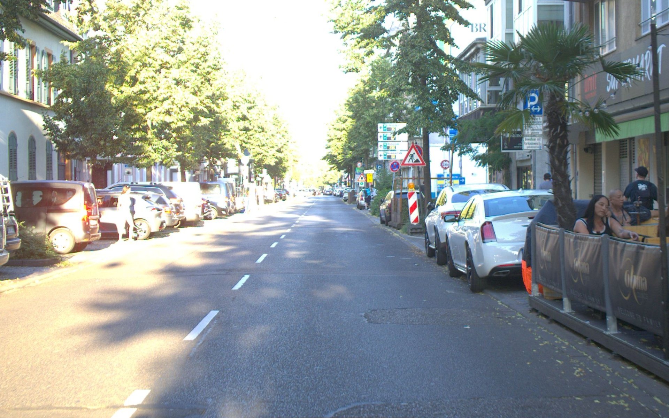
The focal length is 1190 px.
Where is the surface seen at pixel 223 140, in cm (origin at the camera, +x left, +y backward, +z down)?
(710, -7786, -416)

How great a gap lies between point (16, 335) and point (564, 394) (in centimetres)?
649

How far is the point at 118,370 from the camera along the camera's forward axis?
1019 centimetres

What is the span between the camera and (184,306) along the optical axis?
51.6 feet

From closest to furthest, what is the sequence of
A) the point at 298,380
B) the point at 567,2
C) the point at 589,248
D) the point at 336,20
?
the point at 298,380 < the point at 589,248 < the point at 567,2 < the point at 336,20

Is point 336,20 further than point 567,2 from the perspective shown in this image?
Yes

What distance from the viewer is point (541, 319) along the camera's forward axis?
1407 cm

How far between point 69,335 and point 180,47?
3908 centimetres

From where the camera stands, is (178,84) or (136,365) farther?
(178,84)

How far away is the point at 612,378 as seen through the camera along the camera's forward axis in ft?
32.0

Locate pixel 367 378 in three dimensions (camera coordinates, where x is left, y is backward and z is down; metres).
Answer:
(-0.29, -9.66, 1.40)

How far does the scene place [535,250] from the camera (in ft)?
50.1

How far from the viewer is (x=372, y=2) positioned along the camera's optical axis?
1583 inches

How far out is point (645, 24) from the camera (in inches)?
1106

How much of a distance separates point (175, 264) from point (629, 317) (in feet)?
50.1

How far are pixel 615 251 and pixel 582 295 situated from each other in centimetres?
143

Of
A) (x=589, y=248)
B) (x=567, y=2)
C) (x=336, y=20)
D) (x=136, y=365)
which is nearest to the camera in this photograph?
(x=136, y=365)

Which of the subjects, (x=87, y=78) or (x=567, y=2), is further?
(x=87, y=78)

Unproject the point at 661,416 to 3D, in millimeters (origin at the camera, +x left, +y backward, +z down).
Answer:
(-2251, -8151, 1436)

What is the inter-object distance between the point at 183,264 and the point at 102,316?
9.57 meters

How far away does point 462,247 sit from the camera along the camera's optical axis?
20.7 m

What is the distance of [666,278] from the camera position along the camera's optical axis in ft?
30.5

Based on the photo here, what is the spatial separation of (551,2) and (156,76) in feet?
64.7
